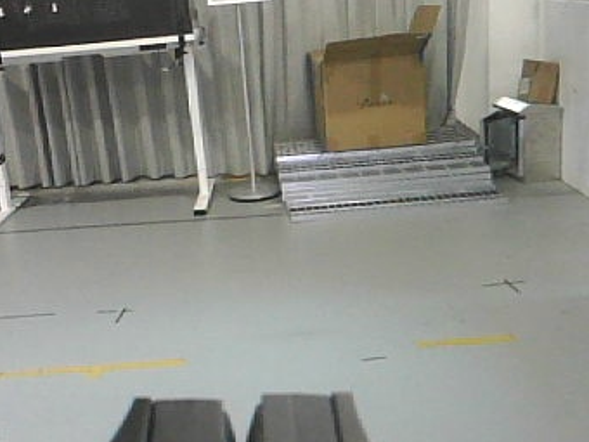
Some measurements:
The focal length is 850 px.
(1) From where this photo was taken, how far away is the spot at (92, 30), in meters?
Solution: about 3.857m
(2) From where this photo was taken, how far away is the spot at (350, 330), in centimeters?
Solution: about 258.2cm
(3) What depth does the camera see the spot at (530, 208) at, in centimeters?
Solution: about 375.7cm
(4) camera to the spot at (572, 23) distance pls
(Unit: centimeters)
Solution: about 391.7cm
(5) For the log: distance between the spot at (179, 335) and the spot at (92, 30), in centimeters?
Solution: about 182.9cm
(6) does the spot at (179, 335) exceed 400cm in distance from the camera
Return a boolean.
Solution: false
